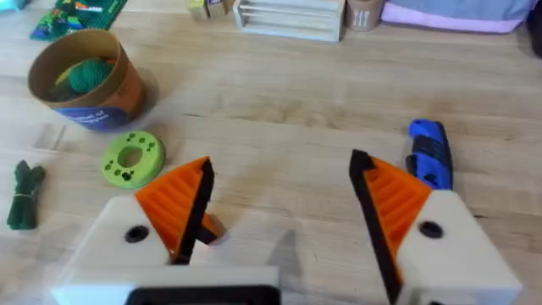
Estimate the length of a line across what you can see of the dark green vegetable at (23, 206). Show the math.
True size: about 9.2 cm
Edges: (20, 230), (30, 168)
Size in the image = sqrt((30 - 20)^2 + (230 - 168)^2) = 63 px
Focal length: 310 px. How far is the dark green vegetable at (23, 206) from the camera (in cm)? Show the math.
Distance = focal length * true size / size in the image = 310 * 9.2 / 63 = 45.3 cm
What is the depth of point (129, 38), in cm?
60.7
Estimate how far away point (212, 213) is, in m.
0.422
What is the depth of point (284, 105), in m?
0.490
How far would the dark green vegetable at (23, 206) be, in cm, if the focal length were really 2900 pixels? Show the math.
Distance = focal length * true size / size in the image = 2900 * 9.2 / 63 = 423.5 cm
